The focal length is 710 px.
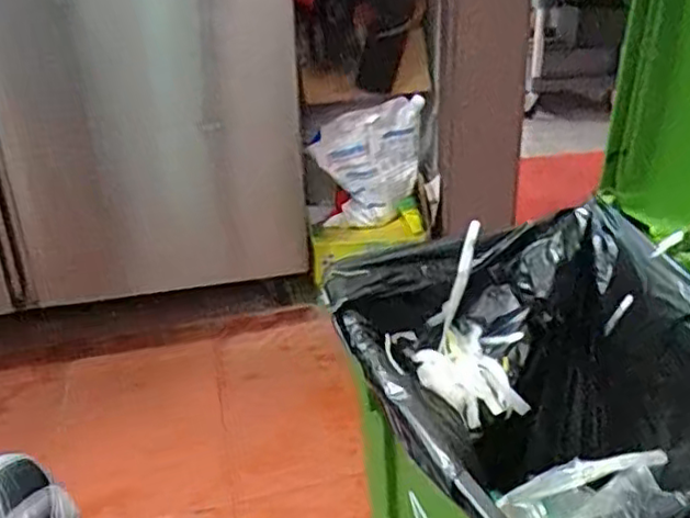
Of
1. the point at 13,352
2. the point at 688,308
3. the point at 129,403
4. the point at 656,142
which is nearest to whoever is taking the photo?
the point at 688,308

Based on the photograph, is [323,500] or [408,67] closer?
[323,500]

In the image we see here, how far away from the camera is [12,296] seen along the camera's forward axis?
5.501 feet

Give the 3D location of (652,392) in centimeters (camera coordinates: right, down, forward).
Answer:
(29.7, 12.9, 67.0)

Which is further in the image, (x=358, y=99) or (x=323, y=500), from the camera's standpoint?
(x=358, y=99)

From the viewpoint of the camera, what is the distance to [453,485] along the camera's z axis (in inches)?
16.97

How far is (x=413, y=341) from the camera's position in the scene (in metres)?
0.714

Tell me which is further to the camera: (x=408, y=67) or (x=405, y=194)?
(x=405, y=194)

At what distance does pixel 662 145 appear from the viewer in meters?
0.740

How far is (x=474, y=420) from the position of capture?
71.7cm

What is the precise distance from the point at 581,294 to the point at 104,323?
1.324 m

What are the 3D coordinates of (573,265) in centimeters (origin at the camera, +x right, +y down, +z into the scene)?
(24.3, 0.6, 74.3)

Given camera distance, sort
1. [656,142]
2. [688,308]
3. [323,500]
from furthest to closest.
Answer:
[323,500]
[656,142]
[688,308]

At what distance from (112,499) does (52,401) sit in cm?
39.8

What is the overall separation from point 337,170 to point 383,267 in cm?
111.9

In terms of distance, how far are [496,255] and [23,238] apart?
3.859 ft

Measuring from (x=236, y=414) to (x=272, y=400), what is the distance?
85 mm

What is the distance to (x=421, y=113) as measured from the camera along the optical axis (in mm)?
1687

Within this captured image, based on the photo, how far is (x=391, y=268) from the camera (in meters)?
0.706

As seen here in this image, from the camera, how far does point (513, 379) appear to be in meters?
0.742

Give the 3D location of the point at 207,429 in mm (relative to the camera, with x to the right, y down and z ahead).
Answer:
(-282, 352, 1484)

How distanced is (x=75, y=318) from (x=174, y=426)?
1.535 ft

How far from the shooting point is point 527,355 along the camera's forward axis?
2.430 feet
